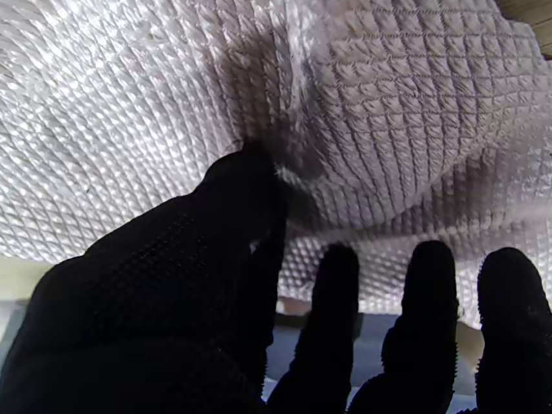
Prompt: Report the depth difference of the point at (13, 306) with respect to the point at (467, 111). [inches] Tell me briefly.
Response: Estimated 10.0 inches.

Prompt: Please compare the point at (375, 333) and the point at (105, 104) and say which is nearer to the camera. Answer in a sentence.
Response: It looks like the point at (105, 104) is nearer.

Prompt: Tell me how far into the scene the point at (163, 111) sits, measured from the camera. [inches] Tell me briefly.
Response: 4.1 inches, roughly.

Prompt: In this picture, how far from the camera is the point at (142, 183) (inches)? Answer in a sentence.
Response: That's 5.1 inches.

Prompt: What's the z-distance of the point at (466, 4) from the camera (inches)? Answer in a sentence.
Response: I'd say 2.7 inches.

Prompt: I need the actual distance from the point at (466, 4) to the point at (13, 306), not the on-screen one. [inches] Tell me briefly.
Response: Somewhere around 16.2 inches.

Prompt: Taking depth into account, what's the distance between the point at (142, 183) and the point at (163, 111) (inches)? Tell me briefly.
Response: Just about 1.4 inches.

